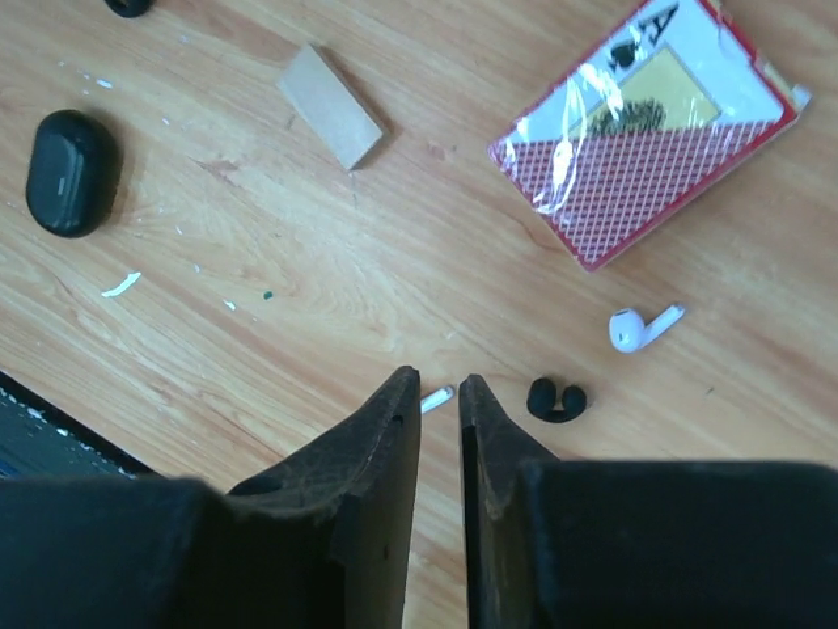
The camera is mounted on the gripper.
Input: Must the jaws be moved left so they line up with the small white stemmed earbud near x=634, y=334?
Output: no
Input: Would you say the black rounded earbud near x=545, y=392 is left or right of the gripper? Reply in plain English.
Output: To bring the tool in line with the black rounded earbud near x=545, y=392, nudge it right.
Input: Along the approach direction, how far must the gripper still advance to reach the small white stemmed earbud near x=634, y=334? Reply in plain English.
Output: The fingertips would draw level with the small white stemmed earbud near x=634, y=334 after a forward move of 0.064 m.
